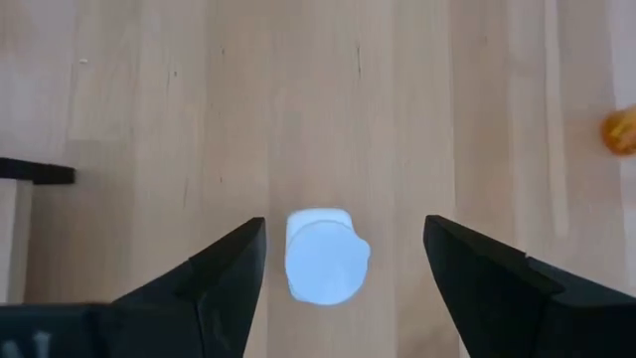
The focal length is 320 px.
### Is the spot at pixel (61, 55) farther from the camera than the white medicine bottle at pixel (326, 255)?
yep

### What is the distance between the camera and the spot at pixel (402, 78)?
25.0 cm

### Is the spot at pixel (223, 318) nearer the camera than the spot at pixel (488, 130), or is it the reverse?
the spot at pixel (223, 318)

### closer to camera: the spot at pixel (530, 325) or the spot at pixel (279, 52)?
the spot at pixel (530, 325)

